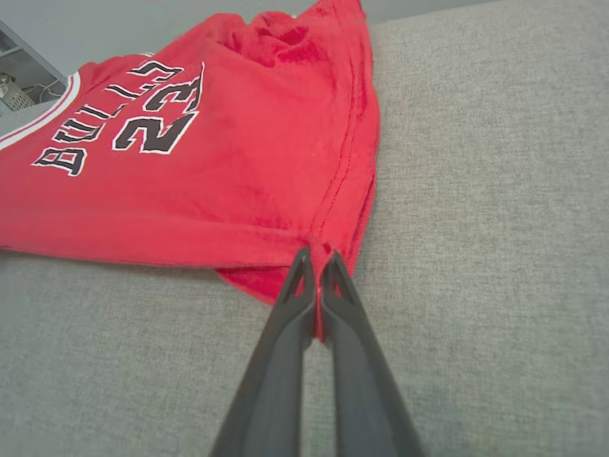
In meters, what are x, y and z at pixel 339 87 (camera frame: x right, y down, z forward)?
(0.021, -0.085, 0.188)

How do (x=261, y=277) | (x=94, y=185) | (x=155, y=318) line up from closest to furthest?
(x=261, y=277)
(x=155, y=318)
(x=94, y=185)

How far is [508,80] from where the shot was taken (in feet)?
0.567

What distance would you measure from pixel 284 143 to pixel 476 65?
5.00 inches

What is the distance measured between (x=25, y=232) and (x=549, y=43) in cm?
36.6

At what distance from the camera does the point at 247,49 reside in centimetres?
23.8

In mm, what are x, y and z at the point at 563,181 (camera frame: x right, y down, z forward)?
(118, -21, 138)

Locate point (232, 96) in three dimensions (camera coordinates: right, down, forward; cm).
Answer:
(-4.8, -8.8, 20.8)

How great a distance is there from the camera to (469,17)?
0.218 metres

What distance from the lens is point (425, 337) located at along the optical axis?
0.127m

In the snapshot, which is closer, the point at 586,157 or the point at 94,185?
the point at 586,157

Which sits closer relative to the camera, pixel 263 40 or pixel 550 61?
pixel 550 61

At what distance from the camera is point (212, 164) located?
19.5cm

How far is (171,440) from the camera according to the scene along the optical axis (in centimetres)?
14.3

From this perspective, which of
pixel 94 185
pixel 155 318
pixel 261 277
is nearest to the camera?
pixel 261 277

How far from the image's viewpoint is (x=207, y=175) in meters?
0.193

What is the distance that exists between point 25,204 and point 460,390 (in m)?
0.314

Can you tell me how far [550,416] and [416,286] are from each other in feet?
0.208

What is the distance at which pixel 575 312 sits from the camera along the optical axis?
0.115 metres

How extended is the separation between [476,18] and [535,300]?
0.669ft

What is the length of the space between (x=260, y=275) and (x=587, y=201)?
0.150 meters

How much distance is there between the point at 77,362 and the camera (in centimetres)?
17.7
